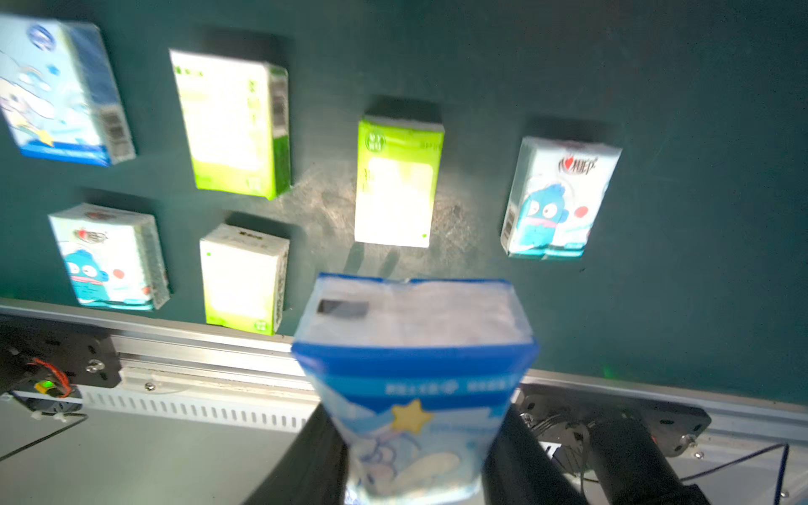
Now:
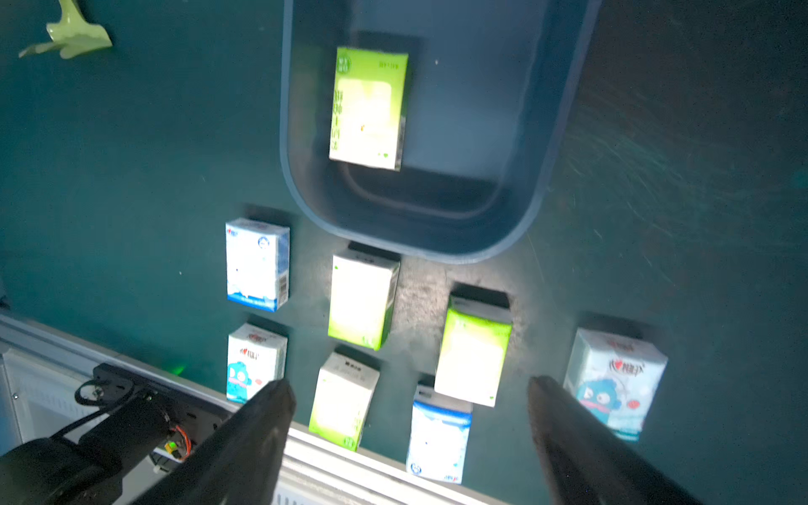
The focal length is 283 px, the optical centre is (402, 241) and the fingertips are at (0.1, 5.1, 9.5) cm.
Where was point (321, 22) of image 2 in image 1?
out of view
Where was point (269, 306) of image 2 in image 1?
[94, 157]
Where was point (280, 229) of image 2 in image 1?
[77, 24]
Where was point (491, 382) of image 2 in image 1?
[423, 216]
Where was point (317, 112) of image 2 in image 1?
out of view
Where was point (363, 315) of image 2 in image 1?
[239, 145]
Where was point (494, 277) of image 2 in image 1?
[421, 82]
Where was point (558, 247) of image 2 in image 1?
[500, 18]
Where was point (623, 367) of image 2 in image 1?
[574, 165]
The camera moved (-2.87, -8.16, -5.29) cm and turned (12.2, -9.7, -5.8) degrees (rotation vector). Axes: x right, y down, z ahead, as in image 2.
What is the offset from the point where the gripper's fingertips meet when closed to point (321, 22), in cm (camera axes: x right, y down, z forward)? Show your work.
Same point in image 1: out of view, so can't triangulate
Depth by eye ~ 18.8 cm
Right of the camera ~ -5.4 cm
Down from the camera ~ -13.5 cm
From the fingertips = (right, down, depth) - fingertips = (-5.4, -13.5, 18.8) - (0.1, 5.1, 9.5) = (-5.5, -18.6, 9.3) cm
Would closing now pinch that exact spot? no
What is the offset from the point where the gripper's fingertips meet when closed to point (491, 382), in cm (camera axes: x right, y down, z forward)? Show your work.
Same point in image 1: (423, 216)
Lens distortion: small, but non-square pixels can throw off triangulation
Depth by eye ~ 23.6 cm
Right of the camera ~ 7.4 cm
Down from the camera ~ 11.0 cm
From the fingertips = (right, down, depth) - fingertips = (7.4, 11.0, 23.6) - (0.1, 5.1, 9.5) = (7.3, 5.9, 14.1) cm
Would closing now pinch that exact spot? no
